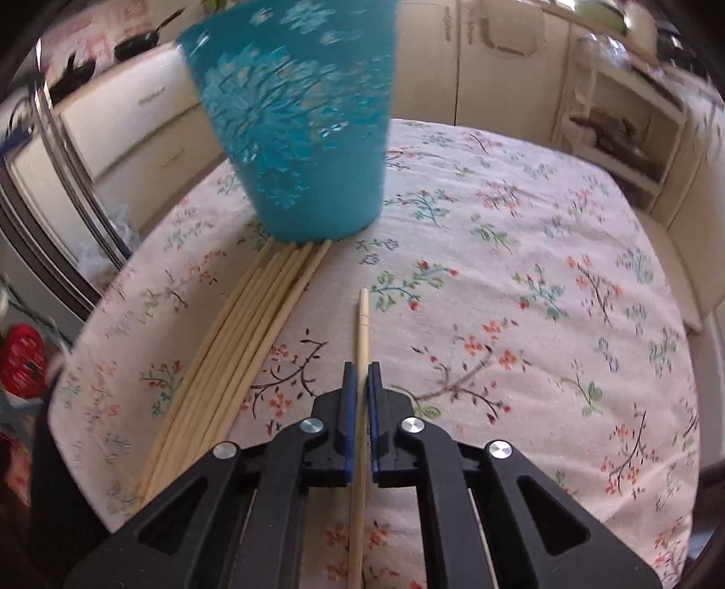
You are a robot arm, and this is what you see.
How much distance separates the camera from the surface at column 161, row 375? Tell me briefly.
13.5 centimetres, roughly.
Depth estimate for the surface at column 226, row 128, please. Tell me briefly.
Estimated at 11.3 centimetres.
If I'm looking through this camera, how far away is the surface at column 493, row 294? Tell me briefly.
Looks like 15.1 centimetres.
